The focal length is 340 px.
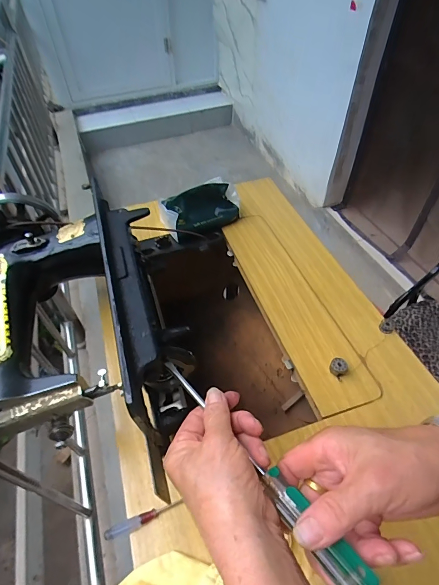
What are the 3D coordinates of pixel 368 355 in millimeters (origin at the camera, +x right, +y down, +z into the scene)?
(214, 90, 495)

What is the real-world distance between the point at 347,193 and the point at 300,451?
5.656ft

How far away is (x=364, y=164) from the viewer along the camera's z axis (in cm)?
161.5

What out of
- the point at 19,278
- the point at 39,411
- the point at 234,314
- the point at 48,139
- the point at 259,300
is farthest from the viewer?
the point at 48,139

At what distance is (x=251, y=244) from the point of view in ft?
2.161

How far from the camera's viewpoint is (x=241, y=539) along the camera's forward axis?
0.679 ft

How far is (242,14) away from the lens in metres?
2.083

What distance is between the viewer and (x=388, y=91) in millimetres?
1237

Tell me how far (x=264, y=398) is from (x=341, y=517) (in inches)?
16.86

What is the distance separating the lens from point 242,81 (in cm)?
237.0

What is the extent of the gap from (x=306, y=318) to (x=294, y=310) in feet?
0.075

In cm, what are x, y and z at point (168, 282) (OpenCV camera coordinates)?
(-12.0, -2.4, 80.6)

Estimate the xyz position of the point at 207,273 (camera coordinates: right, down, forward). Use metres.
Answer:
(-0.030, -0.047, 0.815)

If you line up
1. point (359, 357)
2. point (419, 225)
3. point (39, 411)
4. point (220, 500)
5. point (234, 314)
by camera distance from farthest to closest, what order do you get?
1. point (419, 225)
2. point (234, 314)
3. point (359, 357)
4. point (39, 411)
5. point (220, 500)

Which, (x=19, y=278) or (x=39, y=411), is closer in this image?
(x=39, y=411)

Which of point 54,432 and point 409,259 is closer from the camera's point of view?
point 54,432

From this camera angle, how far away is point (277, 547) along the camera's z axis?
0.215 meters

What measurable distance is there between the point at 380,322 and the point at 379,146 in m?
1.310

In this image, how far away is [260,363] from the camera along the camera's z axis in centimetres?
69.1

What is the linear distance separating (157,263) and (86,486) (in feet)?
1.889

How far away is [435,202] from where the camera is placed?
1.395 m

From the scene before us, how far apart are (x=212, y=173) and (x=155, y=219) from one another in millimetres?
1547

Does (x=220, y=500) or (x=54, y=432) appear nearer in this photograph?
(x=220, y=500)
